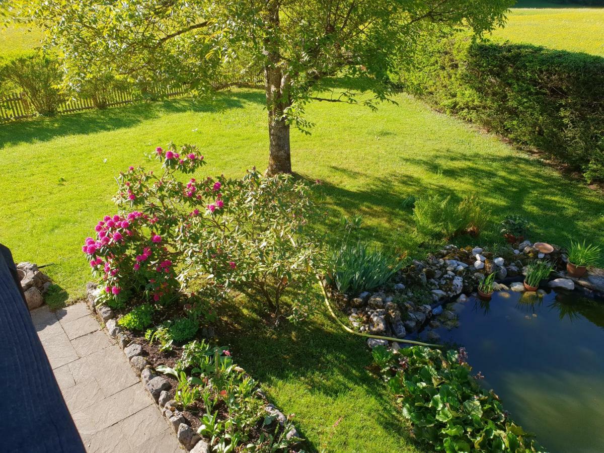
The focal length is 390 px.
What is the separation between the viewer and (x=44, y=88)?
1207cm

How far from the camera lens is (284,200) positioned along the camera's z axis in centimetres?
494

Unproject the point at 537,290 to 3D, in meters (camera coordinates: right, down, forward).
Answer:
(3.63, 0.98, 5.98)

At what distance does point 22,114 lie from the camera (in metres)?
12.1

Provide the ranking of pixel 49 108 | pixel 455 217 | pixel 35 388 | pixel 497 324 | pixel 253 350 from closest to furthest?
pixel 35 388, pixel 253 350, pixel 497 324, pixel 455 217, pixel 49 108

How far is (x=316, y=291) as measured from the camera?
5285mm

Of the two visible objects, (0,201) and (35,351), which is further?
(0,201)

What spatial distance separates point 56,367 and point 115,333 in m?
0.63

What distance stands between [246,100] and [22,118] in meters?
7.23

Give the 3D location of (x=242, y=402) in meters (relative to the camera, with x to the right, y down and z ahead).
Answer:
(-0.54, 1.59, 3.51)

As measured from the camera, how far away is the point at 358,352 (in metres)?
4.54

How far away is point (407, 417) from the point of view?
3.75 m

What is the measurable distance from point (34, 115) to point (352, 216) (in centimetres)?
1123

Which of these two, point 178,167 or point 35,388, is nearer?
point 35,388

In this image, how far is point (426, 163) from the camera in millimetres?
9922

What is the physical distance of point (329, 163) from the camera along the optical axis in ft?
31.8

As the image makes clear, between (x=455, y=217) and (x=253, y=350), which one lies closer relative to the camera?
(x=253, y=350)

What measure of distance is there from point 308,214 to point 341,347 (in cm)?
166

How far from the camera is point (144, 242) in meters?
4.71

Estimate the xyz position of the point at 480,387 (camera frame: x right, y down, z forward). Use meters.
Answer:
(1.96, 1.76, 4.26)

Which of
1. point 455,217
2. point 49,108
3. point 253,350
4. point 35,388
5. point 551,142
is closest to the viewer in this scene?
point 35,388

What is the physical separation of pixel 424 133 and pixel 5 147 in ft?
38.1

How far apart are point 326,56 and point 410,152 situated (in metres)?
5.43
